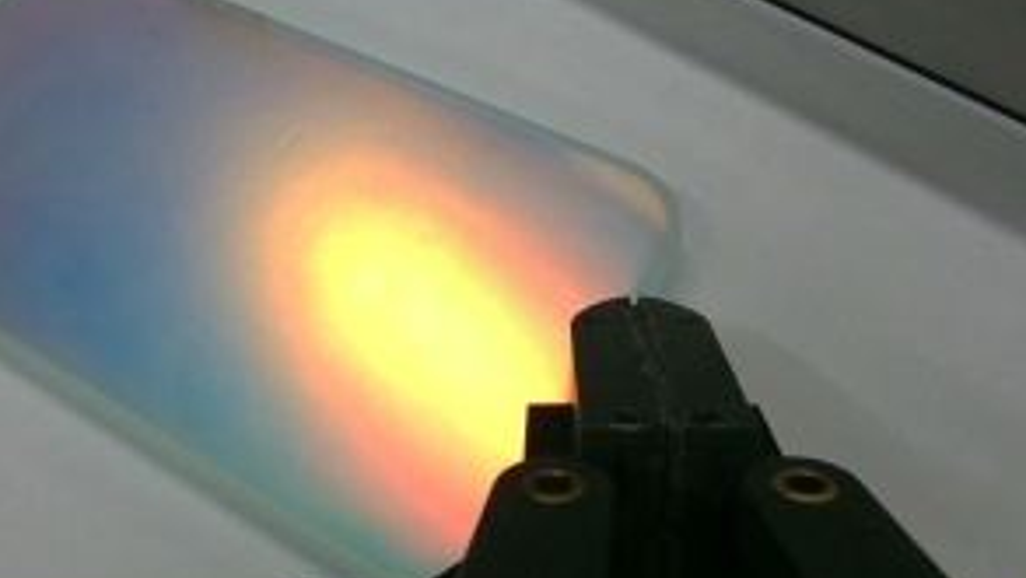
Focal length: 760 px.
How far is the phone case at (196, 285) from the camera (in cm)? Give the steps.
True size: about 8.3 cm
Edges: (109, 421), (348, 51)
Apparent size = sqrt((348 - 109)^2 + (421 - 51)^2) = 440 px
Depth = focal length * true size / apparent size = 760 * 8.3 / 440 = 14.3 cm
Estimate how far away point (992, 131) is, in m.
0.134
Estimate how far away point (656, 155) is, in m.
0.137
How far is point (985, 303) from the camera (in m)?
0.118
